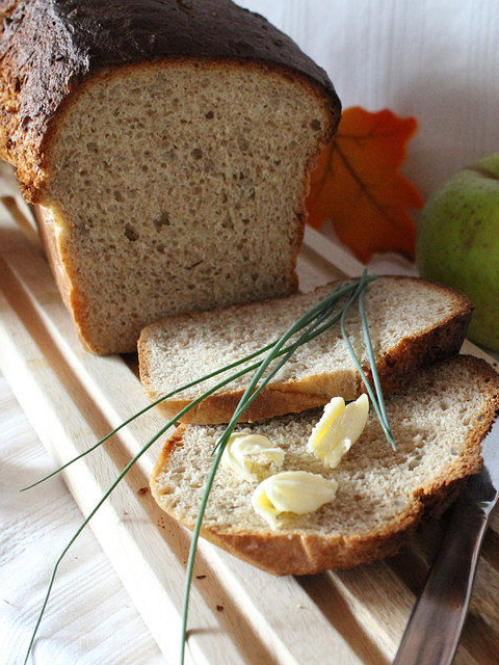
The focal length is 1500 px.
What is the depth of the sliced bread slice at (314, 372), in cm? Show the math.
Edges: (141, 383), (470, 313)
True size ≈ 9.3 cm
Apparent size = sqrt((470 - 141)^2 + (383 - 313)^2) = 336 px
Distance from the camera = focal length * true size / apparent size = 1500 * 9.3 / 336 = 41.5 cm
